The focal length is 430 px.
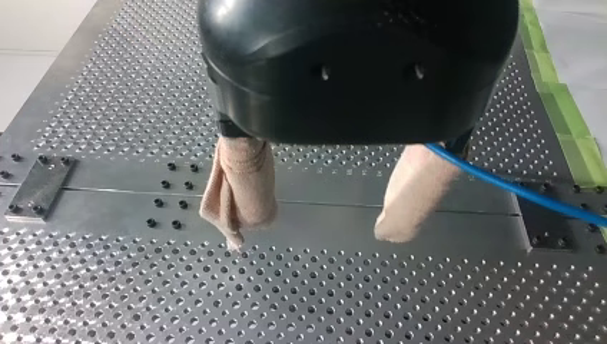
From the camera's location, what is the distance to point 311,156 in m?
0.60

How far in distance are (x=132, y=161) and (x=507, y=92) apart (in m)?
0.57

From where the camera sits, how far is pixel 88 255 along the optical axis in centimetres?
49.8

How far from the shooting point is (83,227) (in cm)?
52.2

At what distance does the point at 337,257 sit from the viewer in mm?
498

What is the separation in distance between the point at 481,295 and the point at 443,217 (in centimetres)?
10.5

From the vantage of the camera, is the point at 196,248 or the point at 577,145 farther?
the point at 577,145

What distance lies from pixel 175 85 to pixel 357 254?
1.323ft

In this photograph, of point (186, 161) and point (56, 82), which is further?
point (56, 82)

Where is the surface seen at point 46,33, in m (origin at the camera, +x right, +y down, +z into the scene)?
(-1.053, -0.610, 1.750)

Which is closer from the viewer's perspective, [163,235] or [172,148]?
[163,235]

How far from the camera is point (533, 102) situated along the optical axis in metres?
0.67

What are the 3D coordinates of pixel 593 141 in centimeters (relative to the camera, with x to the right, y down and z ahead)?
(40.4, -6.3, 61.8)

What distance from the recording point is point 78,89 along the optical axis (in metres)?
0.68

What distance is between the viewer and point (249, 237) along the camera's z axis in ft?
1.69

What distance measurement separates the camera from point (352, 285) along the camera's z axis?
0.48 metres

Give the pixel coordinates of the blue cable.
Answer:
[501,188]

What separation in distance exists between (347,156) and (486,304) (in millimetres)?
252
